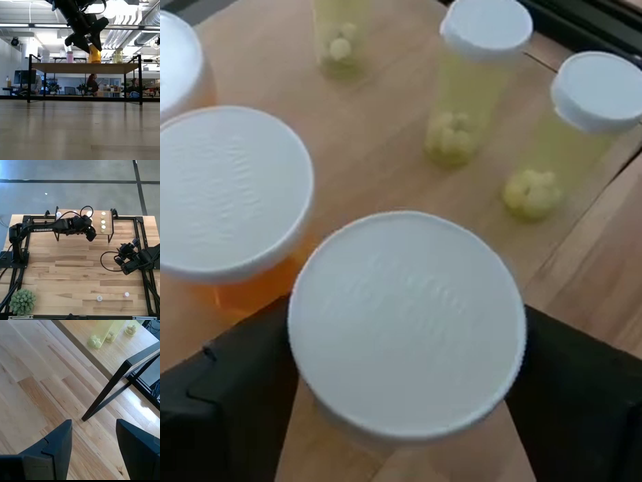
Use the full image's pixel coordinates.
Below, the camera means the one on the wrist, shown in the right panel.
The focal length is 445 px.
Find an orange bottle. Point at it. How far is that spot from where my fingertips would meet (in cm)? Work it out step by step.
Where the fingertips would meet: pixel (405, 317), depth ≈ 11.0 cm
Orange bottle: pixel (405, 325), depth ≈ 8.2 cm
Forward = object depth − fingertip depth = 8.2 − 11.0 = -2.8 cm
Right of the fingertips ≈ -0.3 cm
Down from the fingertips ≈ -0.3 cm
Total distance = √(forward² + right² + down²) = √((-2.8)² + (-0.3)² + (-0.3)²) = 2.8 cm
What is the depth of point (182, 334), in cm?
14.9
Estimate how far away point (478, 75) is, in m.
0.140
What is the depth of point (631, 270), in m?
0.325
